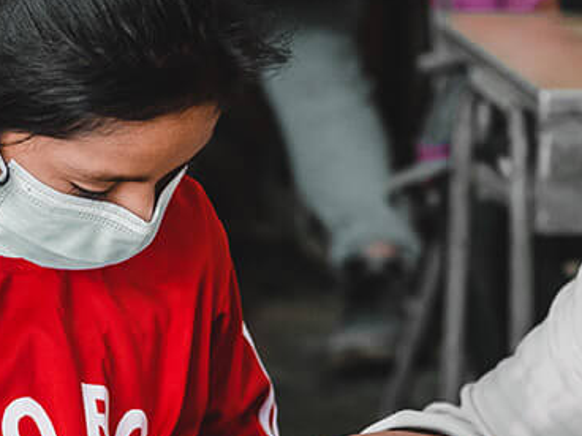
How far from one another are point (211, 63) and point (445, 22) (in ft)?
5.16

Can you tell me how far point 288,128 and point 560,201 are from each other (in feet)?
6.82

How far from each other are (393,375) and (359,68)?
1133mm

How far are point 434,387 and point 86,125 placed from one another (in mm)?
2632

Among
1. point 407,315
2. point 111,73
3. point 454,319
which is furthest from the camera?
point 407,315

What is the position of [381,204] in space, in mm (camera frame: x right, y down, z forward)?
(221, -32, 4248)

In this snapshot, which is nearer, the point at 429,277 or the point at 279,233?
the point at 429,277

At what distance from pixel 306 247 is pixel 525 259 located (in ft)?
8.23

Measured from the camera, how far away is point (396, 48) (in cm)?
537

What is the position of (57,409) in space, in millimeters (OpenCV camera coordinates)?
(-191, 157, 1416)

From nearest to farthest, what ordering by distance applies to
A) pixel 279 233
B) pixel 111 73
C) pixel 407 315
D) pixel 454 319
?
pixel 111 73 → pixel 454 319 → pixel 407 315 → pixel 279 233

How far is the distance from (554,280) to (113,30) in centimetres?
167

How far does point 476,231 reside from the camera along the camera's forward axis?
314 cm

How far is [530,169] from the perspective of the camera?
2.53 m

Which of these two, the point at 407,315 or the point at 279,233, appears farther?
the point at 279,233

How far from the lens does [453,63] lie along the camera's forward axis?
298 cm

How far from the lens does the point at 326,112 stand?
4.40m

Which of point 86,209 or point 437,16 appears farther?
point 437,16

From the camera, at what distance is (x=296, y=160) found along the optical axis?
4396mm

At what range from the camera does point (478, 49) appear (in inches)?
105

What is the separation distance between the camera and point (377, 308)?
4.11 metres

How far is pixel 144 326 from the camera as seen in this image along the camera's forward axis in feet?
4.89

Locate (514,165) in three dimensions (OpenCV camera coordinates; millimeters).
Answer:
(319, -75, 2502)
